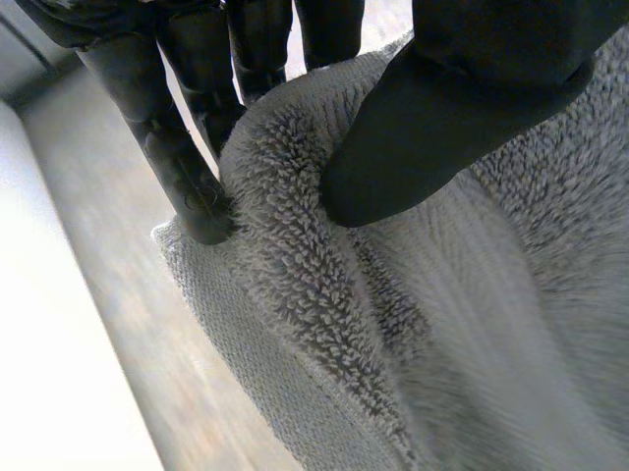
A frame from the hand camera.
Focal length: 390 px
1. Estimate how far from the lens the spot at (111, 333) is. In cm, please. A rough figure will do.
68 cm
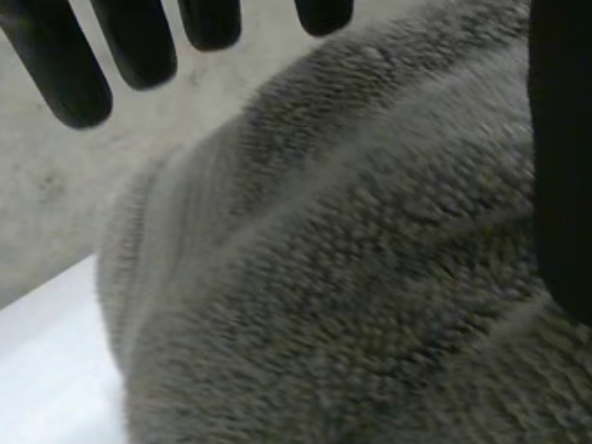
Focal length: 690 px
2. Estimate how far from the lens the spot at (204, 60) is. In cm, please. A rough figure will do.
75 cm
